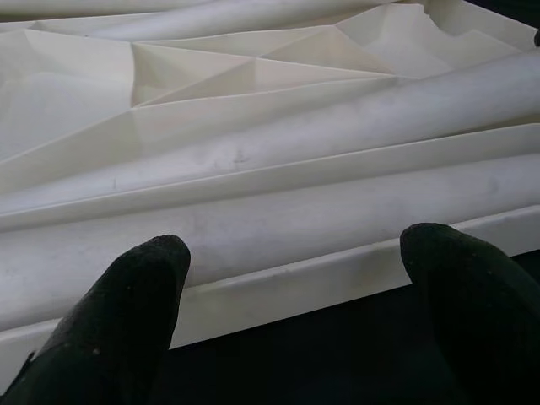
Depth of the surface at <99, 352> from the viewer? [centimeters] 5.8 cm.
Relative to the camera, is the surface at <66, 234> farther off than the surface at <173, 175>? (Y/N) N.
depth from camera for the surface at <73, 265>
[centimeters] 11.1 cm.
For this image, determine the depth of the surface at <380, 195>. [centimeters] 13.2 cm.
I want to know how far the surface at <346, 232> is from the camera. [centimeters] 12.4 cm.
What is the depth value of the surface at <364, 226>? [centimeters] 12.6 cm.
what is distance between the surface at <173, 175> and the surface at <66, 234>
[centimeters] 4.3 cm.
